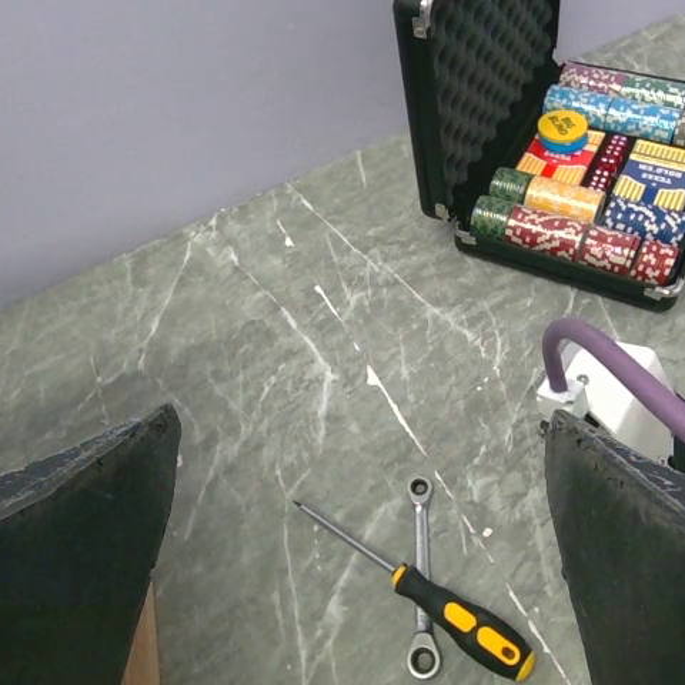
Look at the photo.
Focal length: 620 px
Robot, how far forward along the gripper's pointing direction is the screwdriver at <483, 634> from your fingertips?
Answer:
2.2 centimetres
What lateral correction lines the TCP up with the screwdriver at <483, 634>?
Answer:
right 6.6 centimetres
Estimate the left/right move needed to align the gripper with the wrench at <424, 650>.
Answer:
right 3.1 centimetres
